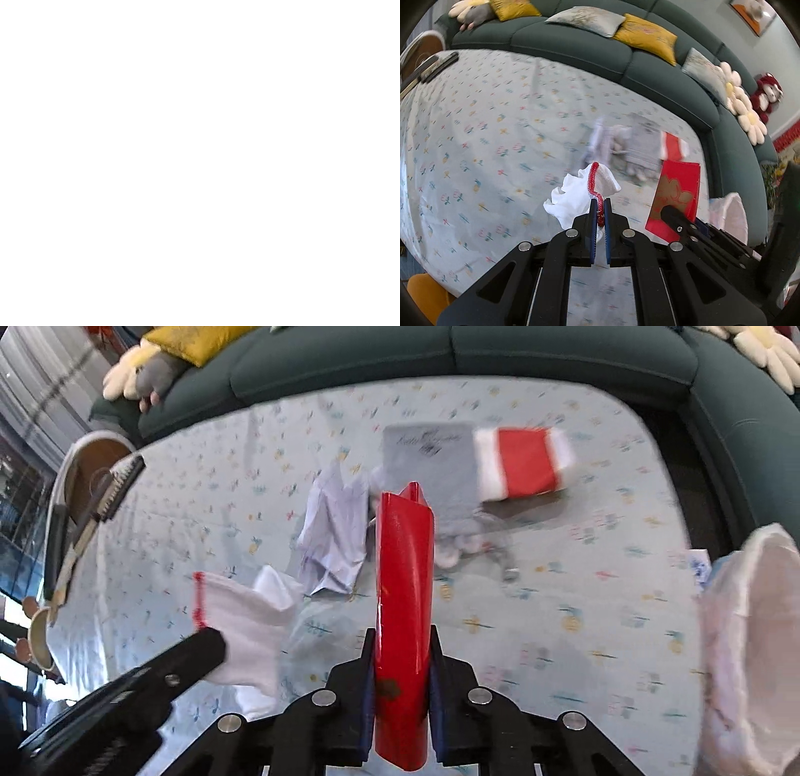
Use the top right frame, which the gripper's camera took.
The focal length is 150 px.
How far from the floral tablecloth seen at (487, 130) is the point at (563, 166)?
a. 4.1 in
b. 6.3 in
c. 9.8 in
b
What's the depth to the red packet seen at (677, 190)?
a. 1.8 in
b. 6.0 in
c. 3.3 in
b
closer one? the point at (702, 220) / the white glove seen at (575, 198)
a. the point at (702, 220)
b. the white glove seen at (575, 198)
b
